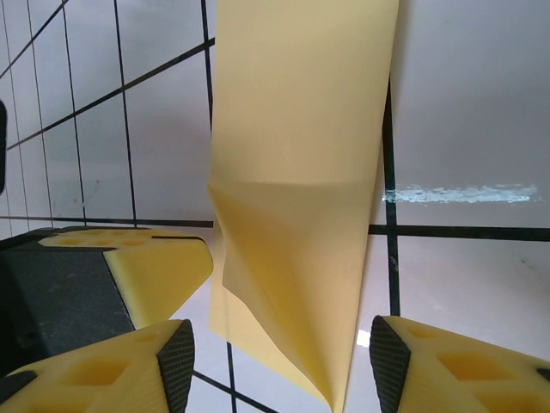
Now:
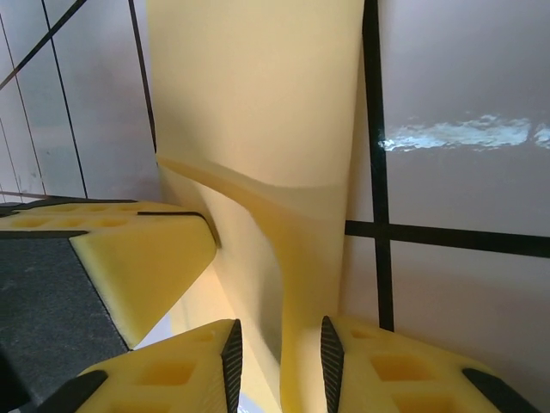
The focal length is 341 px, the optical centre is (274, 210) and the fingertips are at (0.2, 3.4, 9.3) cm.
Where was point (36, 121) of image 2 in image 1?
[89, 156]
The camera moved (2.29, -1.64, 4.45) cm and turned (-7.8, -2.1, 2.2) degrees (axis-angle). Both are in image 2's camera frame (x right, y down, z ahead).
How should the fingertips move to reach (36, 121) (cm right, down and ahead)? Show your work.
Same point in image 1: (89, 156)
Lens distortion: small
With the camera's turn undone = (89, 156) rotated by (7.8, 2.1, -2.2) degrees = (97, 116)
Shift in x = 97 - 36 = 61 px
Pixels from centre = 97 - 274 = -177 px
Depth = (focal length · move right - pixels from centre · move ahead) / shift = (341 · 2.29 - (-177) · 4.45) / 61 = (780.89 - (-787.65)) / 61 = 1568.54 / 61 = 25.7 cm
Right of the camera ≈ -18.2 cm
Down from the camera ≈ -6.8 cm
From the fingertips = (right, down, depth) - fingertips = (-18.2, -6.8, 25.7) - (0.2, 3.4, 9.3) = (-18.4, -10.2, 16.4) cm
Is that point where the fingertips would close? no
